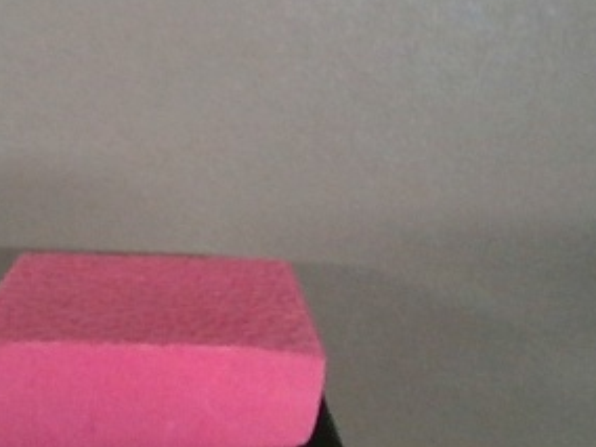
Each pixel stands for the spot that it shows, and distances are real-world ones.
### What distance is there between the point at [311, 82] and the point at [399, 435]? Tell me briefly.
It's about 9.6 centimeters.

### 10 centimeters — is the point at [311, 82] closer than that to the camera?
No.

### Compare the depth of the point at [399, 435] and the point at [215, 261]. Which is farther? Tell me briefly.
The point at [399, 435] is the more distant one.

